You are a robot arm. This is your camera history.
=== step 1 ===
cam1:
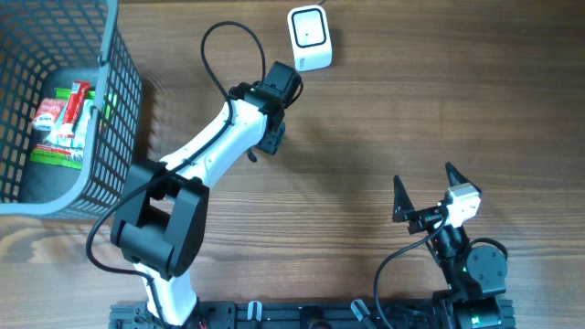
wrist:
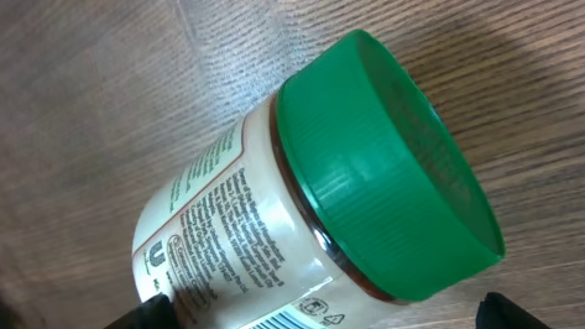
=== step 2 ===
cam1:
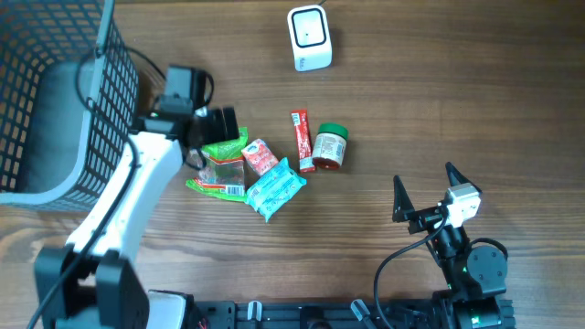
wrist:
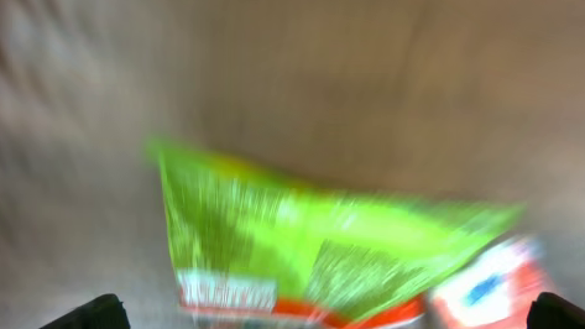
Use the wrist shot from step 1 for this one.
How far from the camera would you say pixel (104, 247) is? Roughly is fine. Around 8 inches.
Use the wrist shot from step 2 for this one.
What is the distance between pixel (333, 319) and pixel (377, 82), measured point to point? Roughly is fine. Estimated: 5 inches.
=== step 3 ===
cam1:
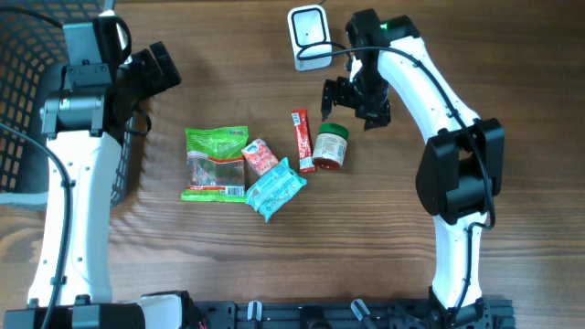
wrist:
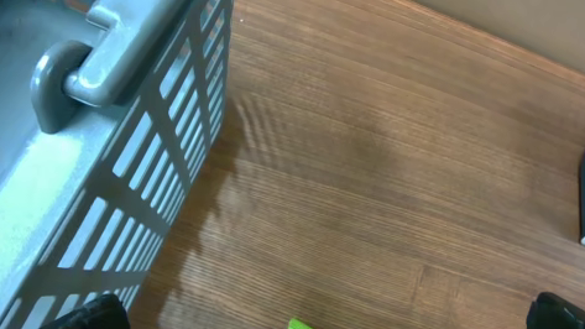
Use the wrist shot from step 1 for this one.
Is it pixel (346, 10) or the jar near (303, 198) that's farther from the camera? Pixel (346, 10), it's more distant.
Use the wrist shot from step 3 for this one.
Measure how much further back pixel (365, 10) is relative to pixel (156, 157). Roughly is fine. Close to 10 inches.
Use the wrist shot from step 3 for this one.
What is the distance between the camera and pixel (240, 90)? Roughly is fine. It's roughly 16 inches from the lens.
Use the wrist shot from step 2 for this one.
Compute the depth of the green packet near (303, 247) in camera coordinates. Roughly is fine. That's 7 inches.
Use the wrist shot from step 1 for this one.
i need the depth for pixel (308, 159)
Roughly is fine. Roughly 3 inches from the viewpoint.
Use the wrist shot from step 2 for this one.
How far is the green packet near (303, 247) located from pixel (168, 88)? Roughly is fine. Somewhere around 4 inches.
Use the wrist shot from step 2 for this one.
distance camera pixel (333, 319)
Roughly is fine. 7 inches or so.
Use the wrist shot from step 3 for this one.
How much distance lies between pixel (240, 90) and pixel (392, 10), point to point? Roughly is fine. 8 inches or so.
